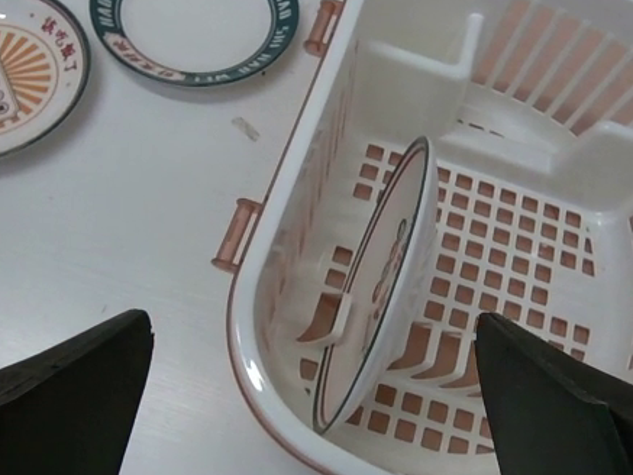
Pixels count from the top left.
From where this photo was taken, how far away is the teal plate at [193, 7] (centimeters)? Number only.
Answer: 57.6
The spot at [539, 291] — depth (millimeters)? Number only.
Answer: 494
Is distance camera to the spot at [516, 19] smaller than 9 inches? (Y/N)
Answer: N.
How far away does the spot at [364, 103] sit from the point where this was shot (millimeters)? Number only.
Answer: 498
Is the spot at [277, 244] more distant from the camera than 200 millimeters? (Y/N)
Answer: Y.
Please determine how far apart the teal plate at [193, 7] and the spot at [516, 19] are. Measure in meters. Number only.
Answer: 0.312
